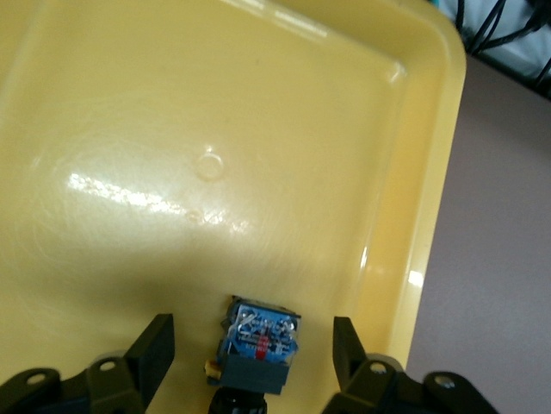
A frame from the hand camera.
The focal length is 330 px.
Is distance camera to the spot at pixel x=368, y=211 smaller than 10 centimeters? Answer yes or no.
no
Is distance camera to the spot at pixel x=119, y=140 smaller than 30 centimeters? Answer yes or no.
yes
Is distance camera to the spot at pixel x=165, y=53 smaller than 8 centimeters? Answer yes or no.
no
